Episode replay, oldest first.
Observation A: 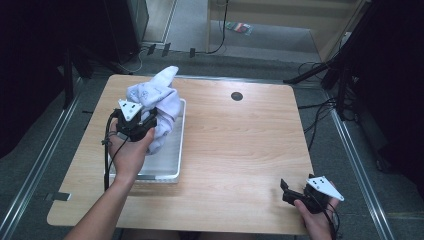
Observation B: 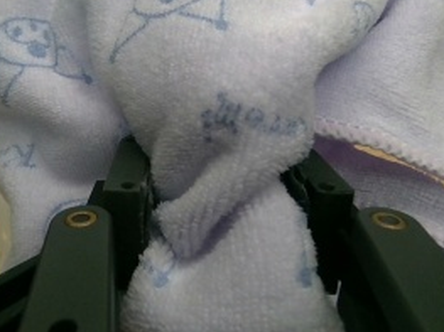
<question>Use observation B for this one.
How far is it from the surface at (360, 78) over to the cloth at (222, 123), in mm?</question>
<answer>42 mm</answer>
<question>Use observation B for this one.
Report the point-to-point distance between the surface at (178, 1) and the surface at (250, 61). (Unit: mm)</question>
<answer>24 mm</answer>
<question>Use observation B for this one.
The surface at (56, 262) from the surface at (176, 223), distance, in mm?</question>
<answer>28 mm</answer>
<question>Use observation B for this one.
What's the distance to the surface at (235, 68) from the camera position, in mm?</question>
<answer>77 mm</answer>
